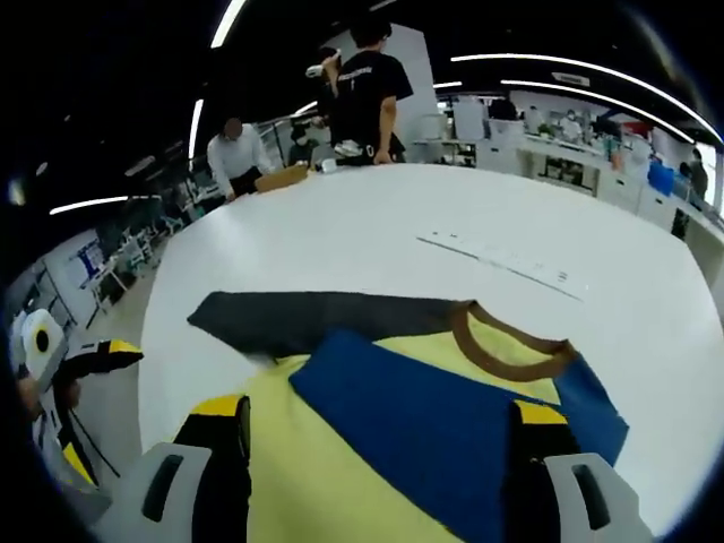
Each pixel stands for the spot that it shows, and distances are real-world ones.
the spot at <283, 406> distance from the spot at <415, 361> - 0.14 m.
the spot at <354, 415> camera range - 0.19 m.
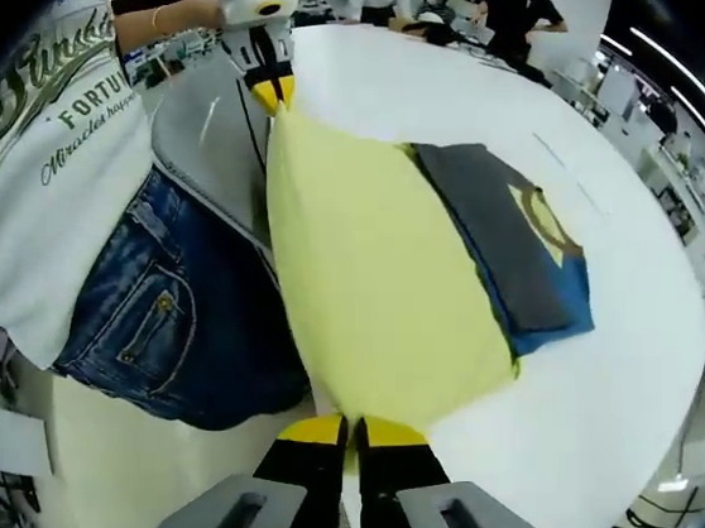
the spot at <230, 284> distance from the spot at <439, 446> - 0.25 m.
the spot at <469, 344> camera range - 0.23 m.
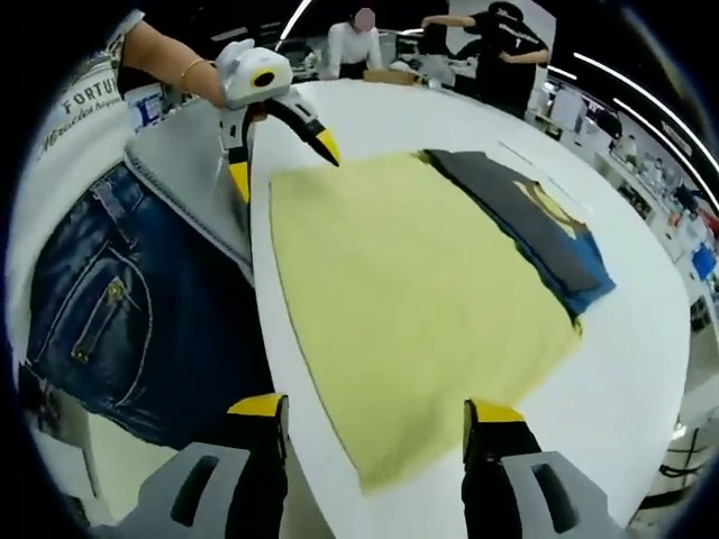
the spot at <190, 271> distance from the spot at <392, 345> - 0.18 m.
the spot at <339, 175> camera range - 0.30 m.
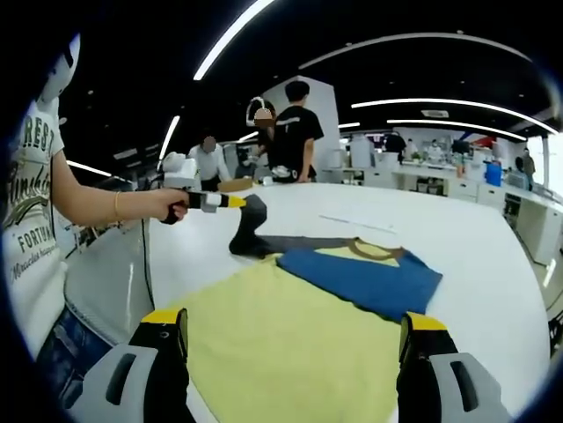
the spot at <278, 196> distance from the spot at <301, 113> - 0.75 m.
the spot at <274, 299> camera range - 0.29 m.
